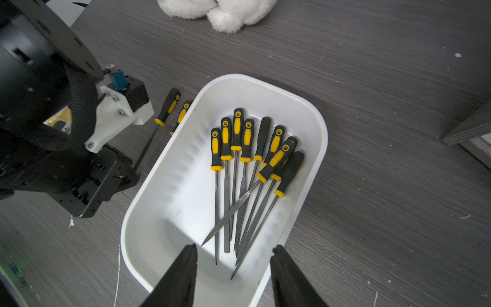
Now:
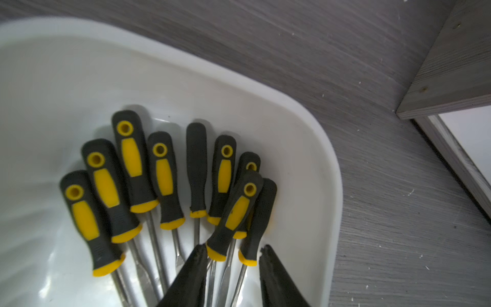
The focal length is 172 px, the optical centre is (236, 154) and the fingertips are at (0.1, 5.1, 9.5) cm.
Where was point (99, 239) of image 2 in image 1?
[216, 154]
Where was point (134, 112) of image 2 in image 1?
[242, 109]
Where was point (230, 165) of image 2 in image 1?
[279, 139]
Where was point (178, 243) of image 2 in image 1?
[245, 172]
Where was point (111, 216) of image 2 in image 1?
[223, 147]
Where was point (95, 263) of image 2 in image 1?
[212, 164]
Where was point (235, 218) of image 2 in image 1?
[275, 160]
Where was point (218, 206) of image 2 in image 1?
[269, 158]
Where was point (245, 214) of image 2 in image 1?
[280, 159]
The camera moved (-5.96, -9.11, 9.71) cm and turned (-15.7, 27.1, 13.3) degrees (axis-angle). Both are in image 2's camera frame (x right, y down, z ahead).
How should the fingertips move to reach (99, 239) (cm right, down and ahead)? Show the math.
Match in image 1: (216, 154)
Lens distortion: small
Without the rotation = (216, 154) rotated by (15.7, -27.1, -13.3) degrees = (113, 117)
Disparity in y = 117 - 239 = -122 px
Pixels from centre = 117 - 154 = -37 px
Depth = (focal length × move down - pixels from centre × move ahead) / disparity = (172 × (-9.11) - (-37) × 9.71) / (-122) = (-1566.92 - (-359.27)) / (-122) = -1207.65 / (-122) = 9.9 cm
Right of the camera ≈ -7.9 cm
Down from the camera ≈ 4.5 cm
From the fingertips = (right, down, depth) - fingertips = (-7.9, 4.5, 9.9) - (0.1, 5.1, 9.5) = (-8.0, -0.6, 0.4) cm
Between the fingers? no
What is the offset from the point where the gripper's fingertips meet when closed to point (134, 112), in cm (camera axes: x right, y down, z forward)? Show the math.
Match in image 1: (242, 109)
Lens distortion: small, but non-square pixels can throw off triangulation
Depth ≈ 10.3 cm
Right of the camera = (x - centre x) × depth / focal length = (134 - 236) × 10.3 / 172 = -6.1 cm
Down from the camera = (y - centre y) × depth / focal length = (112 - 154) × 10.3 / 172 = -2.5 cm
From the fingertips = (right, down, depth) - fingertips = (-6.1, -2.5, 10.3) - (0.1, 5.1, 9.5) = (-6.2, -7.6, 0.8) cm
Between the fingers? no
